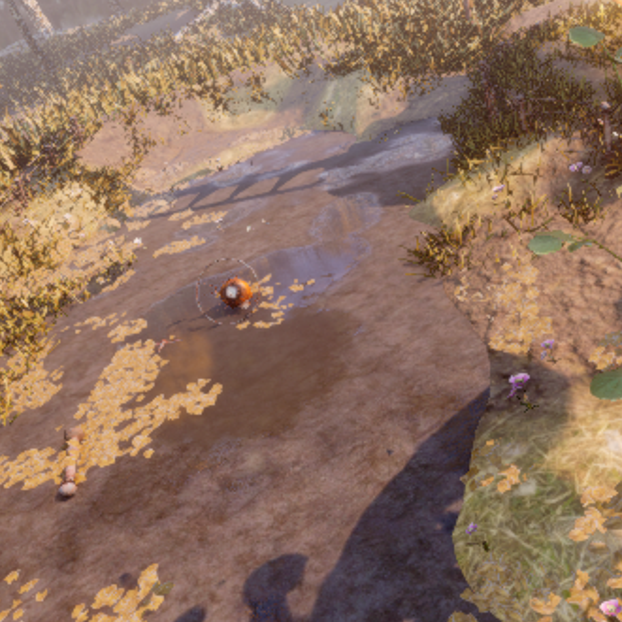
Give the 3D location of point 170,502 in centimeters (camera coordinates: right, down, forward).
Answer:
(-139, 193, 635)

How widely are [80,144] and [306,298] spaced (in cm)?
1400

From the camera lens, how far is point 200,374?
8353 millimetres

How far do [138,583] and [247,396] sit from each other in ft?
8.18

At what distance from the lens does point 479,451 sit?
5.38 m

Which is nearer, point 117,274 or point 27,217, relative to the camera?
point 117,274

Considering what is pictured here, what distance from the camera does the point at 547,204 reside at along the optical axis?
901 cm

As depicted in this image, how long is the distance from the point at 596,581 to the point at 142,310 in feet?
28.5

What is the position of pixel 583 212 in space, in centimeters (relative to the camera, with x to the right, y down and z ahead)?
(385, -140, 809)

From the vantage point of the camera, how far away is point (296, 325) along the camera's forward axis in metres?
8.64

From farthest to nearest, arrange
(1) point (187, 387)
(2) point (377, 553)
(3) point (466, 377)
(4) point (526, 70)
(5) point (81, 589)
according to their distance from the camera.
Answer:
(4) point (526, 70)
(1) point (187, 387)
(3) point (466, 377)
(5) point (81, 589)
(2) point (377, 553)

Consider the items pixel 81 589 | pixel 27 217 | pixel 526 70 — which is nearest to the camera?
pixel 81 589

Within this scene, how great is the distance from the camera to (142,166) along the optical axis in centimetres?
2013

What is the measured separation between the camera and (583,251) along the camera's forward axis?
7.37m

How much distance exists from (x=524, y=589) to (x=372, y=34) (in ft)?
63.7

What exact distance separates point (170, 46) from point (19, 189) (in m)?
27.8

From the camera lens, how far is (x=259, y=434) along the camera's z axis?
6.80 meters

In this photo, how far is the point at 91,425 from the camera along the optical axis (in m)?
8.12

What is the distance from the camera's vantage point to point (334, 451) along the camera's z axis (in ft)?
20.1

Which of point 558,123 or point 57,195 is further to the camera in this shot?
point 57,195

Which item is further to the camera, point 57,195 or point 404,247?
point 57,195

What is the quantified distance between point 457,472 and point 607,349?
79.9 inches

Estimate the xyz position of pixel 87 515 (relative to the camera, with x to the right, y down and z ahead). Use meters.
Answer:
(-2.29, 2.13, 6.62)
